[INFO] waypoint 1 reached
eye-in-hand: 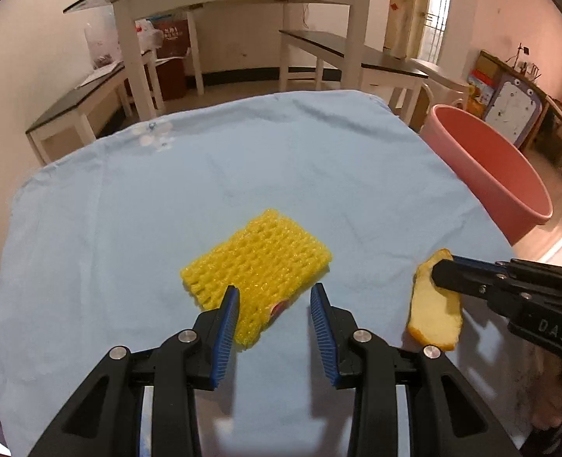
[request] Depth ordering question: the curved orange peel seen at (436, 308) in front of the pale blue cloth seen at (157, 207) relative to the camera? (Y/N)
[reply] Y.
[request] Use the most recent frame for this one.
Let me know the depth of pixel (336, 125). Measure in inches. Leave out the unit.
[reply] 9.7
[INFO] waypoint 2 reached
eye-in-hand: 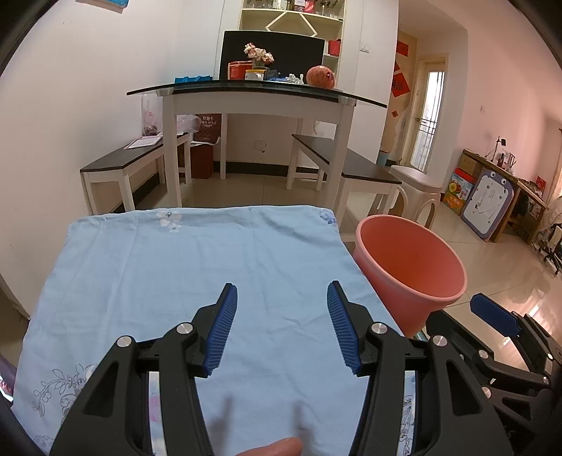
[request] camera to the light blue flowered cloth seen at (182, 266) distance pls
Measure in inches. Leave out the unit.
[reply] 11.0
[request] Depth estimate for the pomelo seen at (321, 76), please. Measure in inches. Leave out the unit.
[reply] 18.5
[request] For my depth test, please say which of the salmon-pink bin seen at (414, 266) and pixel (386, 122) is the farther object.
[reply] pixel (386, 122)
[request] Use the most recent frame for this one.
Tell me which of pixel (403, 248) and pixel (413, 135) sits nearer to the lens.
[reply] pixel (403, 248)
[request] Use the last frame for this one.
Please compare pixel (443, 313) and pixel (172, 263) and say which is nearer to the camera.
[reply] pixel (443, 313)
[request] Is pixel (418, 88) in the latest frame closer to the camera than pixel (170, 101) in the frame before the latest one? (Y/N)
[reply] N.
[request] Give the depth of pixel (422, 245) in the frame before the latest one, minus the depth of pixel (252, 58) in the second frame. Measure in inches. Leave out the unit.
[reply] -35.5
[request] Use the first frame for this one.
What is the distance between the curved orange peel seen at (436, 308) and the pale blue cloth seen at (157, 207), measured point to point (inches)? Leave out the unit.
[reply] 8.4
